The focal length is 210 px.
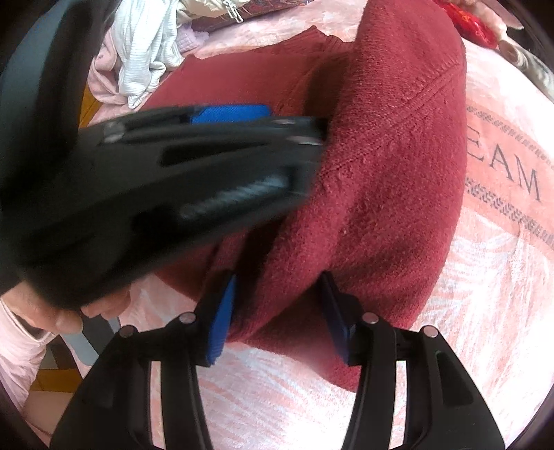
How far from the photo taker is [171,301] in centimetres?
16.1

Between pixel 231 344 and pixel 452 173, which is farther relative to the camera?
pixel 231 344

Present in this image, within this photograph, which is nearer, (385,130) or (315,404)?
(385,130)

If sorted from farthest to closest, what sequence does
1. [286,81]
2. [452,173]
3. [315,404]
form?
[286,81], [315,404], [452,173]

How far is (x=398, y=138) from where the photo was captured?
0.083 metres

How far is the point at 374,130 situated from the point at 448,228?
6.4 cm

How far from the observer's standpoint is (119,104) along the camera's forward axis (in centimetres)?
35.8

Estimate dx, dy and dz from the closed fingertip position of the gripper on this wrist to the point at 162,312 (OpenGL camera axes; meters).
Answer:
(-0.106, -0.041, -0.032)

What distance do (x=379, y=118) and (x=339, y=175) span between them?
1.38 inches

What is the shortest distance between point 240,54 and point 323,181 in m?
0.257

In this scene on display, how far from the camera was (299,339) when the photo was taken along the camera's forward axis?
0.361 ft

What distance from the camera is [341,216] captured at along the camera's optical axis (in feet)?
0.320

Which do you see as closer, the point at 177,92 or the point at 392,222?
the point at 392,222

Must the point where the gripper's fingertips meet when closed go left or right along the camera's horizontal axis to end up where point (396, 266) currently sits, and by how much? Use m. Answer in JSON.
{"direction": "right", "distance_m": 0.058}

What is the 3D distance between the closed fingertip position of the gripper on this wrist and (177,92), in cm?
25.8

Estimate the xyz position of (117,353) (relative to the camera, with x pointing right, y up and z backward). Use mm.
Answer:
(-59, -47, -51)

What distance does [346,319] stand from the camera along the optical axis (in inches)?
3.03

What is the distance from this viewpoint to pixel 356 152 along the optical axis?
0.086 meters

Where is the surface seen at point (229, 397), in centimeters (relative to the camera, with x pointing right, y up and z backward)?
(-3.8, -13.6, -12.5)

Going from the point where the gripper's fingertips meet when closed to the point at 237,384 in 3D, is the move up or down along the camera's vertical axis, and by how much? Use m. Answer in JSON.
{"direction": "down", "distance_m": 0.083}

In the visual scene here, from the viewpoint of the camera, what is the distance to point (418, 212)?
88 mm

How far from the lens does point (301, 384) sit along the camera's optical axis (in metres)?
0.117

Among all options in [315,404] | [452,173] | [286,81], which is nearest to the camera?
[452,173]

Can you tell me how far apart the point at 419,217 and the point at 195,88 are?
26.2cm

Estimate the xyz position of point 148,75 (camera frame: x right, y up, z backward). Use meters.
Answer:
(-0.245, 0.287, -0.268)

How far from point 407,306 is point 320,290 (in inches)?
1.94
